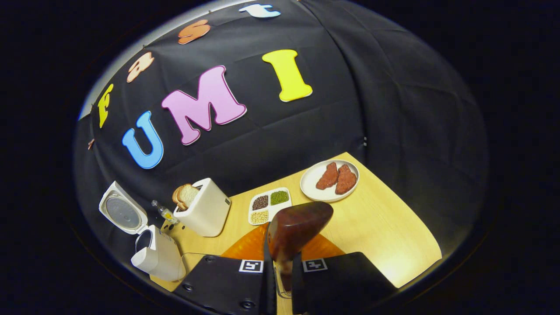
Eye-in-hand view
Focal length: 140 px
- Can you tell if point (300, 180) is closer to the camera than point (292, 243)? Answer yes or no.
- no
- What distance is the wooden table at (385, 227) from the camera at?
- It's about 21.4 centimetres away.
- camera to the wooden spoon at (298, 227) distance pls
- I'd say 6.0 centimetres.
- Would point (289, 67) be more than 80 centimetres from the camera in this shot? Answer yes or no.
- no
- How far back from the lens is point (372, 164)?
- 75.0 centimetres or so.
